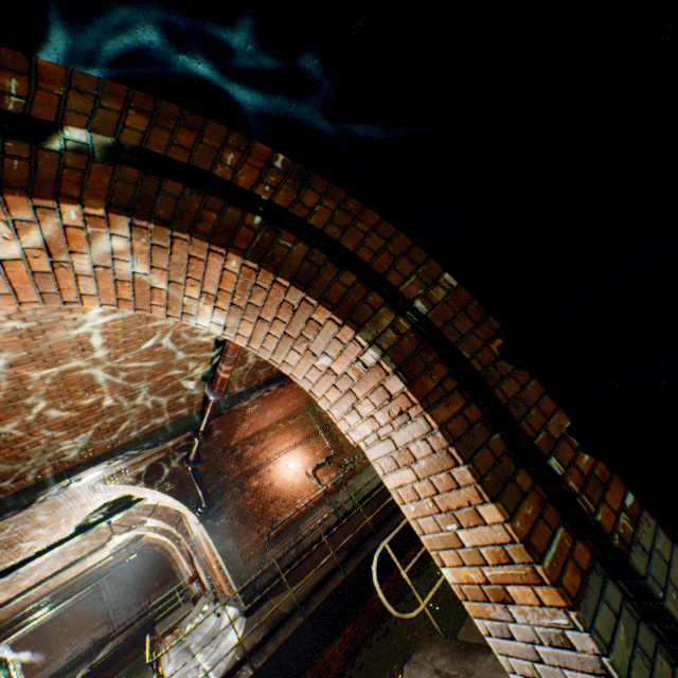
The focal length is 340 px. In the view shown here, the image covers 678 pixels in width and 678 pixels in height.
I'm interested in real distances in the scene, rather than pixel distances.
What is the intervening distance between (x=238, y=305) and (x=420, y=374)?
3.38ft

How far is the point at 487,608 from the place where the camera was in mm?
1712

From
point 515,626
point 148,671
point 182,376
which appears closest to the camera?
point 515,626

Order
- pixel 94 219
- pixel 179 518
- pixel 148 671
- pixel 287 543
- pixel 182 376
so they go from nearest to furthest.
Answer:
pixel 94 219, pixel 182 376, pixel 287 543, pixel 179 518, pixel 148 671

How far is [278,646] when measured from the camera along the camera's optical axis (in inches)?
269

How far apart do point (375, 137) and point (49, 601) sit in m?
26.1

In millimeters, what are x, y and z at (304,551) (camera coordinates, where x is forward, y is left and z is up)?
(9922, 1008, -6217)

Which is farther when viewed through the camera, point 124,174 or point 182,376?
point 182,376

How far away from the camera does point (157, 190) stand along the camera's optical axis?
5.12ft

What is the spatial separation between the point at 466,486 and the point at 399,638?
8923mm

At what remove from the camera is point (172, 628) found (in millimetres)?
15430

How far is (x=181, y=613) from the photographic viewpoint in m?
18.8

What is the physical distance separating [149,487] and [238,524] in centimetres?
276

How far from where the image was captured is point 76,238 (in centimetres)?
150

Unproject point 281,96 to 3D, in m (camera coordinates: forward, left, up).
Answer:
(1.66, 0.28, 1.18)

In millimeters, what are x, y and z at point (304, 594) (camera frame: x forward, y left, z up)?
(8297, 843, -6262)

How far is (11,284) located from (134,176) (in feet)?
2.55

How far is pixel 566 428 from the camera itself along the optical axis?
1.70 meters

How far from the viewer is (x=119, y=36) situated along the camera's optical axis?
4.80 feet

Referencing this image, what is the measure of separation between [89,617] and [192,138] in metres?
45.6

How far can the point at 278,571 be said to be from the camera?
9.45 m

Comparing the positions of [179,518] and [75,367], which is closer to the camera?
[75,367]
